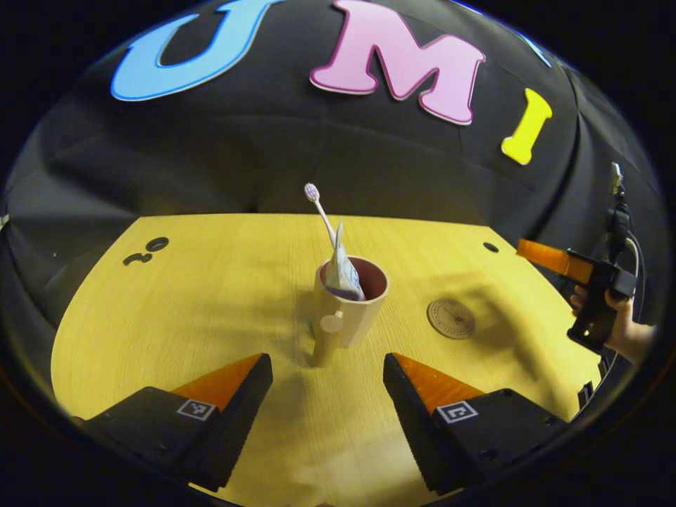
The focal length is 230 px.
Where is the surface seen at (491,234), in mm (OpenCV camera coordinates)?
(531, -80, 651)

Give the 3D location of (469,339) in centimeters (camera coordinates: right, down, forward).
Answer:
(20.7, 15.0, 28.6)

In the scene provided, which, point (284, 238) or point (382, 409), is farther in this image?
point (284, 238)

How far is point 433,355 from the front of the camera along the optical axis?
25.8 centimetres

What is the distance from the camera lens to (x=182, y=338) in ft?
0.71

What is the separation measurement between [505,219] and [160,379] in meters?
0.95

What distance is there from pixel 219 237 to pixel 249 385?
39.4 centimetres

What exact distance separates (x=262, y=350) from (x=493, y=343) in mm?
351

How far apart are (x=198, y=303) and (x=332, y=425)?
252 millimetres

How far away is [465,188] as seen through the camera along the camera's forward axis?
491 mm

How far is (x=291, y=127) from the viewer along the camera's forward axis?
0.33 metres

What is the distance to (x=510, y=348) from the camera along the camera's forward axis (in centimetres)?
26.8

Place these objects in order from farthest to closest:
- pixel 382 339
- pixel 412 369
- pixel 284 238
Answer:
pixel 284 238, pixel 382 339, pixel 412 369

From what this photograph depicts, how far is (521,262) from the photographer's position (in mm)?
527

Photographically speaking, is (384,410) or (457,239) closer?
(384,410)

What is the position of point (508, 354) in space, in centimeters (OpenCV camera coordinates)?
(28.6, 18.6, 25.7)

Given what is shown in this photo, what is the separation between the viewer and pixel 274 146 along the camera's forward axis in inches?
14.20

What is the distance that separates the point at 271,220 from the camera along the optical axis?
49.7 centimetres

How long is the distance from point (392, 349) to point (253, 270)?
252 millimetres

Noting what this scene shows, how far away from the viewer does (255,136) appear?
0.34m

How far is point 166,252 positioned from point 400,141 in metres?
0.52

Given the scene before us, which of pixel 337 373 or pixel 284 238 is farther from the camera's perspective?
pixel 284 238

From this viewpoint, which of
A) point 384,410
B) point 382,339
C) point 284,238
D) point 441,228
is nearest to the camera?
point 384,410
